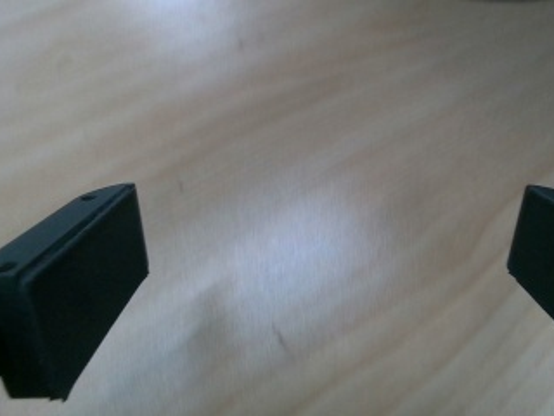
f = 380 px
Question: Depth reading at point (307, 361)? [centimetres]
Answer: 12.5 cm

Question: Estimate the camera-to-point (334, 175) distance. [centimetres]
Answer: 15.2 cm

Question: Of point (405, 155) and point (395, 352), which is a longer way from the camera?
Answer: Point (405, 155)

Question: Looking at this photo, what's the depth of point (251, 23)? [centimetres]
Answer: 18.8 cm

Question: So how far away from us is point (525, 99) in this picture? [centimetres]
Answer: 16.2 cm

